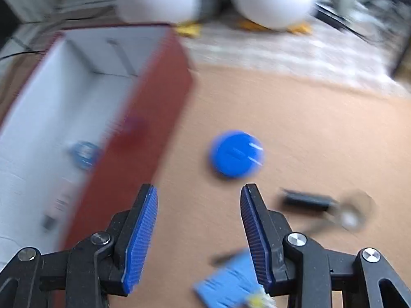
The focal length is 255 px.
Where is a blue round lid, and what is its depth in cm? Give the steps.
Location: (236, 154)
Opposite edges: (224, 133), (246, 178)
Size in pixels = √((246 - 224)² + (178 - 133)²) = 50 px
Real size ≈ 5.3 cm
Depth = focal length × real size / size in pixels = 255 × 5.3 / 50 = 27.0 cm
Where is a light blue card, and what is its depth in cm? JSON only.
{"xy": [229, 288], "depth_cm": 19.3}
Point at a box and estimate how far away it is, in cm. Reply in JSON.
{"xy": [151, 94], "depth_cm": 23.2}
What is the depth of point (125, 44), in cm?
29.9
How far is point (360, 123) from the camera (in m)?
0.25
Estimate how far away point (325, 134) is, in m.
0.26
